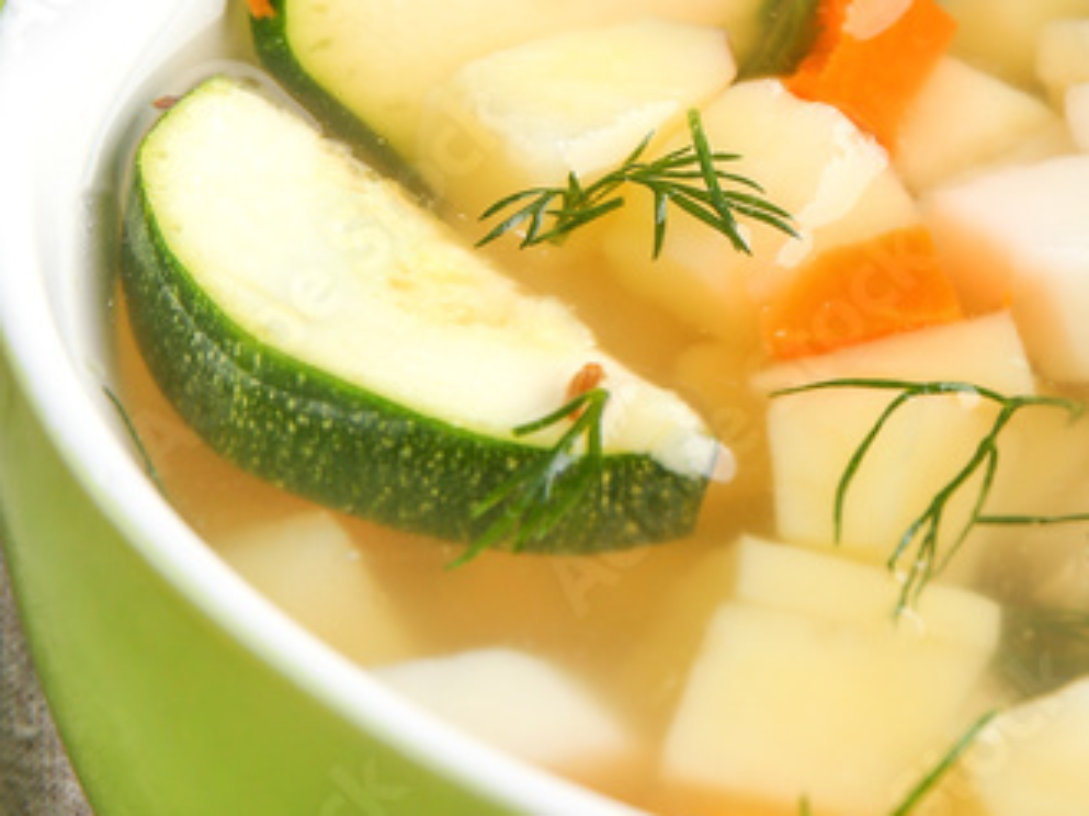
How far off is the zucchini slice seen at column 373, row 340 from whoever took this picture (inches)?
about 14.1 in
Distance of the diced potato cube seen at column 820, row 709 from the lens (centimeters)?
about 34.1 cm
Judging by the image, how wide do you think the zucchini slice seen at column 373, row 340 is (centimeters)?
about 2.3 cm
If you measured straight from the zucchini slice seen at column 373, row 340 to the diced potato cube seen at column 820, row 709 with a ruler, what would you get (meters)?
about 0.043 m
